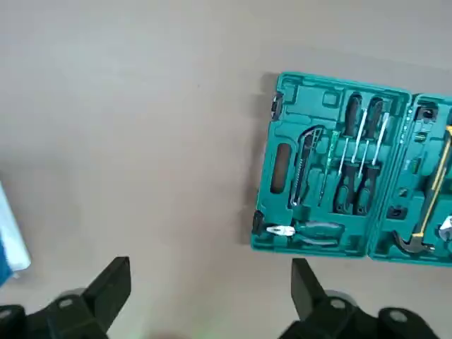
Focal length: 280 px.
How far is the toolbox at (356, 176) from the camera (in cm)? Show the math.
Physical span ≈ 35.7 cm
Endpoints: (350, 257), (364, 83)
Span in the image = √((364 − 350)² + (257 − 83)²) = 175 px
Distance = focal length × physical span / span in the image = 280 × 35.7 / 175 = 57.1 cm
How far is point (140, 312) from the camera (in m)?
0.621
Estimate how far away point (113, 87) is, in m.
0.496
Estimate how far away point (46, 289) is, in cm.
59.2
